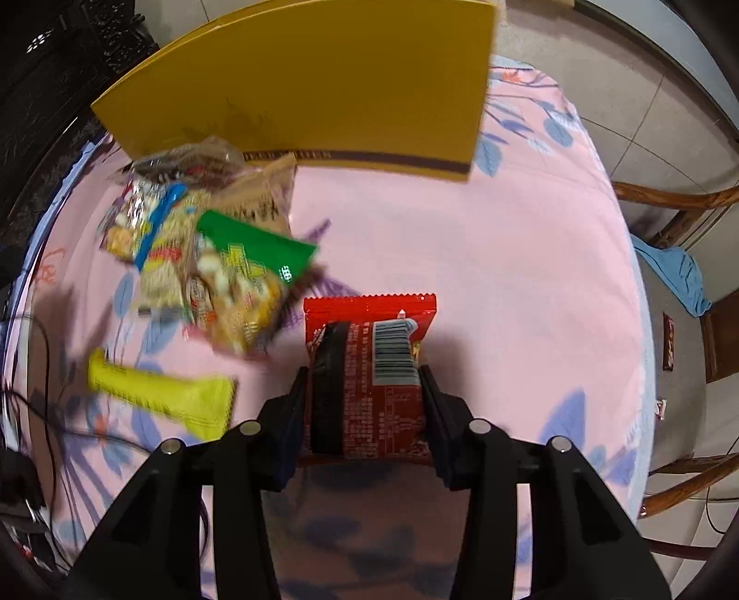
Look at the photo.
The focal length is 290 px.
**Estimate depth: the pink cloth.
1) 10.3 centimeters
2) 14.5 centimeters
3) 7.3 centimeters
4) 5.2 centimeters**
2) 14.5 centimeters

**What's the grasp width for the red packet at <363, 403>?
1) 4.2 centimeters
2) 2.1 centimeters**
1) 4.2 centimeters

**What's the camera depth reading for the green-topped bag?
1) 19.4 centimeters
2) 51.3 centimeters
3) 11.9 centimeters
4) 31.5 centimeters**
3) 11.9 centimeters

**Range to the red packet at <363, 403>?
1) 9.8 centimeters
2) 37.7 centimeters
3) 19.2 centimeters**
1) 9.8 centimeters

